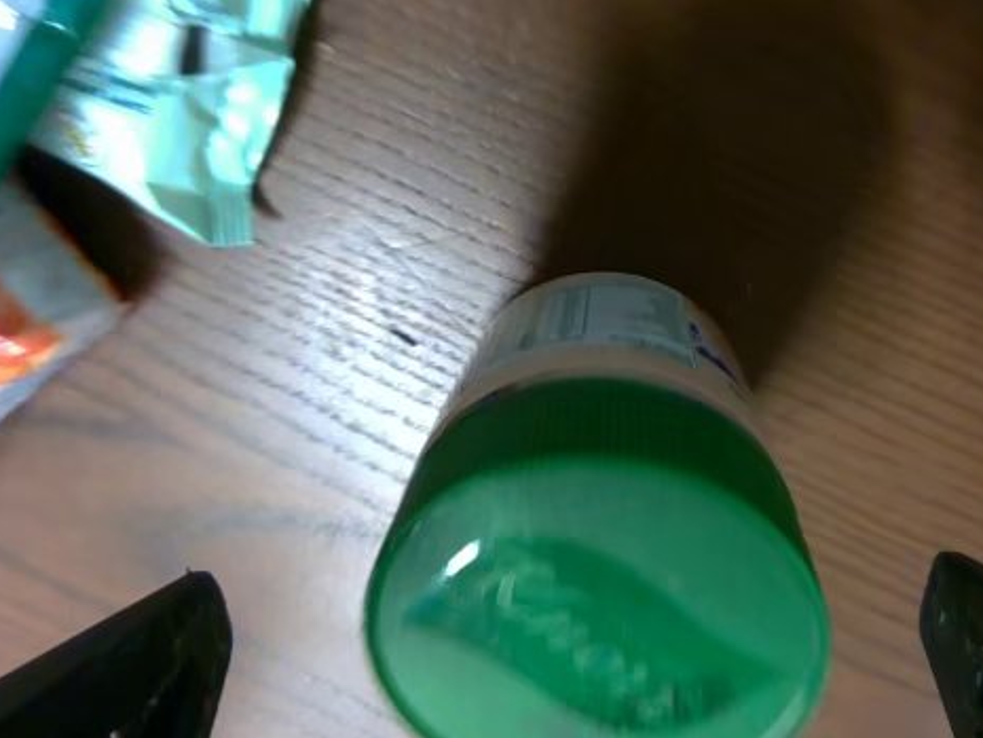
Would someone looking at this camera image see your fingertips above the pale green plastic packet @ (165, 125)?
No.
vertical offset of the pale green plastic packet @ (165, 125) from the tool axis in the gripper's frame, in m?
The TCP, moving up or down in the end effector's frame to center on the pale green plastic packet @ (165, 125), needs to go 0.060 m up.
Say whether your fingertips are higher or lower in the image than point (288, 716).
In the image, the fingertips appear higher than point (288, 716).
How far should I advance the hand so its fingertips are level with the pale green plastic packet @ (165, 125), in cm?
The pale green plastic packet @ (165, 125) lies ahead of the gripper tips, along the gripper axis, by 7.0 cm.
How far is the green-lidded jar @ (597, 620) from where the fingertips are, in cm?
Measured at the fingertips, my distance to the green-lidded jar @ (597, 620) is 0.6 cm.
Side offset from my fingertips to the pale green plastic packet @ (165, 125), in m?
Measured left/right from the fingertips, the pale green plastic packet @ (165, 125) sits 0.078 m to the left.
